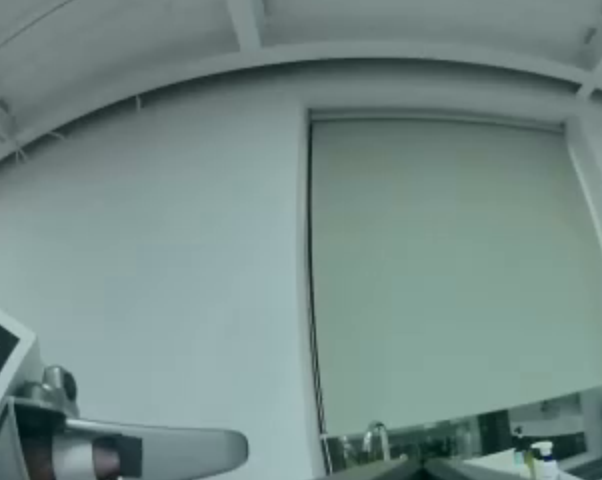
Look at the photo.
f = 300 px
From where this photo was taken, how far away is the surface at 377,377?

107.0 centimetres.

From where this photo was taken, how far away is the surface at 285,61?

159.3 centimetres.

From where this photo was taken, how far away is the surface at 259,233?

124.7 centimetres.

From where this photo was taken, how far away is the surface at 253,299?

113.5 centimetres.

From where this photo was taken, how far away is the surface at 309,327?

120.3 centimetres.

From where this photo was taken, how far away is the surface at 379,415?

100.4 centimetres.

